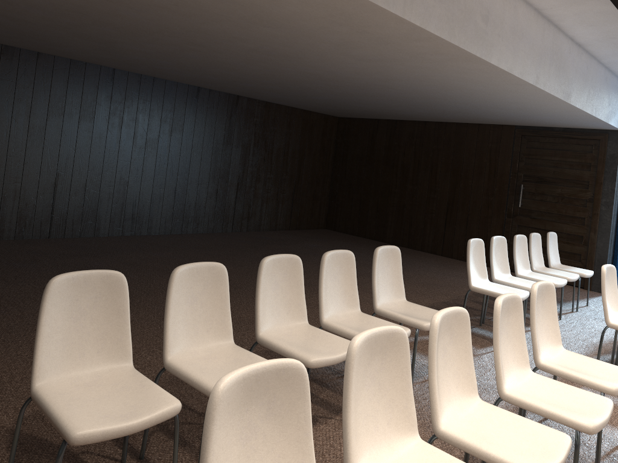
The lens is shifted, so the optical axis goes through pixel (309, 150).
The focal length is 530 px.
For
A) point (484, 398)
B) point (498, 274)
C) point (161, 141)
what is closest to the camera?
point (484, 398)

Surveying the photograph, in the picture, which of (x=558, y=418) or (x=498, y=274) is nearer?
(x=558, y=418)

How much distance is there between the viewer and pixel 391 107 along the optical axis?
8417 mm

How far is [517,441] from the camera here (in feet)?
7.10

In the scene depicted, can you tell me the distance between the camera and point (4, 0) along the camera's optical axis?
165 inches

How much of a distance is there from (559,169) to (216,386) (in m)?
8.24

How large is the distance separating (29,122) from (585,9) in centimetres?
657

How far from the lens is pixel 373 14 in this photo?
3.36 metres

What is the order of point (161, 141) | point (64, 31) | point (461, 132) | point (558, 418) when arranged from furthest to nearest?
1. point (461, 132)
2. point (161, 141)
3. point (64, 31)
4. point (558, 418)

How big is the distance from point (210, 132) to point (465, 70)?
5.27m

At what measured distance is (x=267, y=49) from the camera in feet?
16.2

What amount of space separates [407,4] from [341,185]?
8128 millimetres

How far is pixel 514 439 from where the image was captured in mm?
2177

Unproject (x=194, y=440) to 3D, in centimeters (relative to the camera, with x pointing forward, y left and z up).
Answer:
(270, 58, -149)

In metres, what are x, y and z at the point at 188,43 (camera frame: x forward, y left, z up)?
(5.06, 1.15, 1.02)

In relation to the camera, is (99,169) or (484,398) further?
(99,169)

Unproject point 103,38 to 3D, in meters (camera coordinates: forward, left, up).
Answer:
(5.34, 2.08, 1.13)

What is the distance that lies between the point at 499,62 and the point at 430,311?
2147 millimetres

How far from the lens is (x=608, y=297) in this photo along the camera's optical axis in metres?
4.50

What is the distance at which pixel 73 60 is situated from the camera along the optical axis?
23.8 ft

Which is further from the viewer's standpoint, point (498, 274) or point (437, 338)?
point (498, 274)

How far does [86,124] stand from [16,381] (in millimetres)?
4880

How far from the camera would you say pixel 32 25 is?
5114 mm
